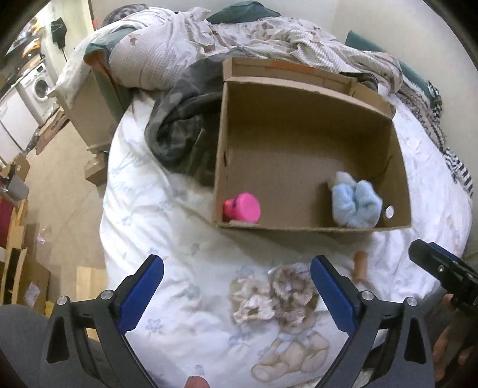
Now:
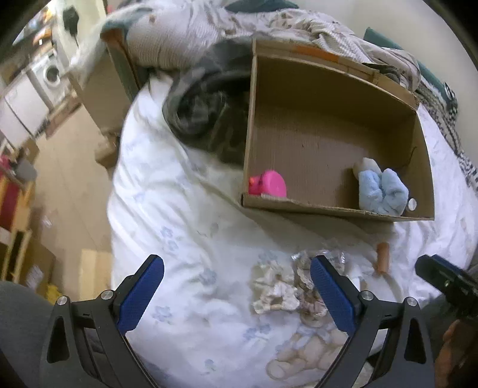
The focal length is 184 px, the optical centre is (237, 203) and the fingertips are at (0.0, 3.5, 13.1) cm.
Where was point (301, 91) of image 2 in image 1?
[273, 112]
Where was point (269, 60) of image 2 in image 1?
[240, 85]
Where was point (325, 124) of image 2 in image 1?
[299, 141]
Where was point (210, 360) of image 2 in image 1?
[199, 365]
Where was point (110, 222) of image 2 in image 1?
[102, 242]
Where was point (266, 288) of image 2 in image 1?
[243, 300]
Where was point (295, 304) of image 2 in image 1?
[270, 314]
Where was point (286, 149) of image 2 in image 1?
[259, 170]
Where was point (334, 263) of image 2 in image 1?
[308, 276]
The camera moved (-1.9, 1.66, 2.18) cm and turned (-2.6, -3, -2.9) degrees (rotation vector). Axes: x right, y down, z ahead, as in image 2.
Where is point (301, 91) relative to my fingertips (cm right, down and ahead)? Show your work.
In image 1: (273, 112)
Lens distortion: too large to triangulate
Estimated depth ≈ 22.7 cm
Right of the camera ≈ 9.7 cm
Down from the camera ≈ -16.8 cm
From the fingertips = (right, down, depth) - fingertips = (9.7, -16.8, 22.7) - (0.0, 3.5, 13.1) = (9.7, -20.3, 9.6) cm
Between the fingers? no
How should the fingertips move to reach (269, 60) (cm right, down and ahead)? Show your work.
In image 1: (240, 85)
Lens distortion: too large to triangulate
Estimated depth ≈ 17.8 cm
Right of the camera ≈ 4.1 cm
Down from the camera ≈ -18.0 cm
From the fingertips = (right, down, depth) - fingertips = (4.1, -18.0, 17.8) - (0.0, 3.5, 13.1) = (4.1, -21.5, 4.7) cm
Between the fingers? no
